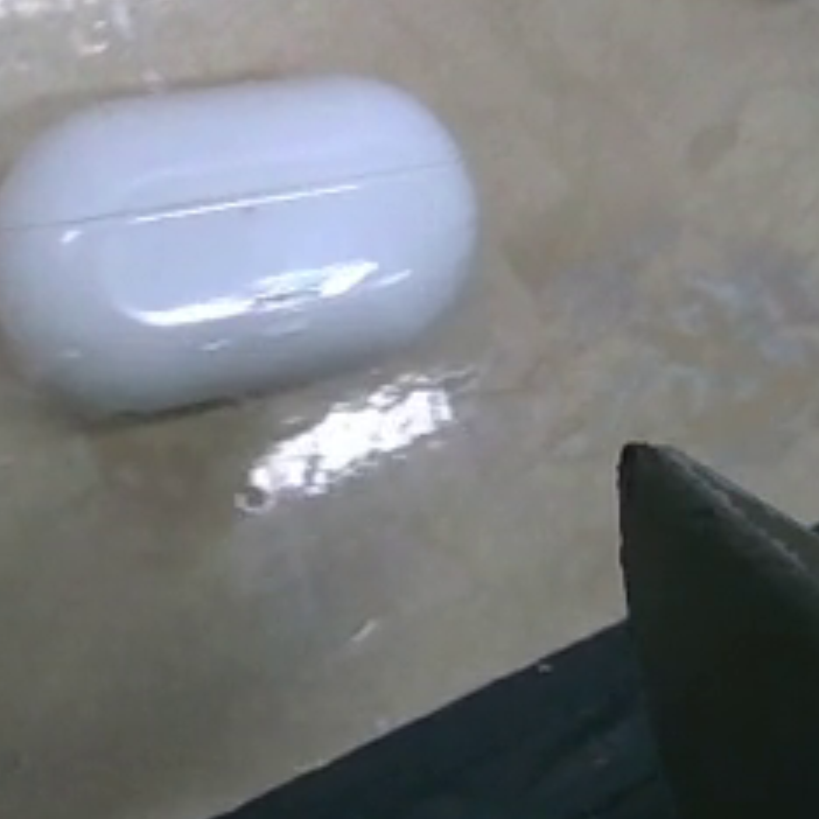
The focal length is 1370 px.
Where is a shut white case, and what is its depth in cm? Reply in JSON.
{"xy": [232, 243], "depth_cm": 16.9}
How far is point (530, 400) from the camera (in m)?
0.212
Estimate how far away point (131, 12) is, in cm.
19.0
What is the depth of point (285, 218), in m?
0.173
